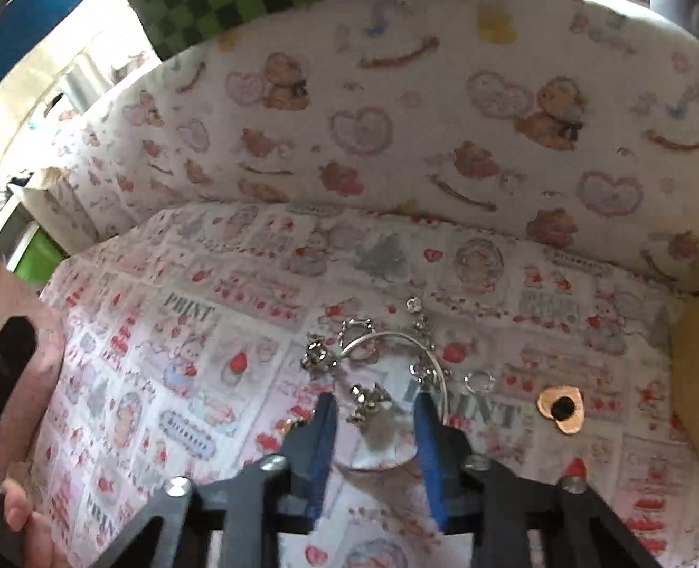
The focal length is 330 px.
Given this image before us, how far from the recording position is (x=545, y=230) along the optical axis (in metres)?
0.15

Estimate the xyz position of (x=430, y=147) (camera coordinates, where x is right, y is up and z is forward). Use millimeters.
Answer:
(39, 70, 149)

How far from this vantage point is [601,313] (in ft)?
0.43

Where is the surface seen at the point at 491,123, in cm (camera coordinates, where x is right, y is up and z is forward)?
(6.1, 7.4, 12.2)

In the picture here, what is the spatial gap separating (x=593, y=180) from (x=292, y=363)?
0.570 feet

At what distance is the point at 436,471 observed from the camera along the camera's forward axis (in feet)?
0.24

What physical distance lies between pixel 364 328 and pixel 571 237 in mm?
126

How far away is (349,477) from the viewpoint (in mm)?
120

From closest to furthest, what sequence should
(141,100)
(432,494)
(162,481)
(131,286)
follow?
(432,494) → (162,481) → (141,100) → (131,286)

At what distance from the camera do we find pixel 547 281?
0.15m

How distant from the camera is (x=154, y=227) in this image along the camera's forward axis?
0.933 feet

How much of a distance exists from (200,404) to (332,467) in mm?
80

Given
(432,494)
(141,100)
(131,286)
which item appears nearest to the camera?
(432,494)

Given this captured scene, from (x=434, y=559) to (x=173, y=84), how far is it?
0.960ft

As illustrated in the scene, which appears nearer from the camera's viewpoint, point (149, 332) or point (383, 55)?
point (383, 55)

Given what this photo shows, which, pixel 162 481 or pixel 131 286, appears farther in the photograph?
pixel 131 286

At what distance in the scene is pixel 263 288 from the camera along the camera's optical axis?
187mm

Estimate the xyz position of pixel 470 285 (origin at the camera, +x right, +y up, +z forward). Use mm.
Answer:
(63, 0, 160)

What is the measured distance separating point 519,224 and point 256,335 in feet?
0.52

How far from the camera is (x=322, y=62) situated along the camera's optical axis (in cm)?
12.7

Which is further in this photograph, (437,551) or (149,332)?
(149,332)

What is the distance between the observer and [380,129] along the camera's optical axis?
0.15m

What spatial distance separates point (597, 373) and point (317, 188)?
0.639ft
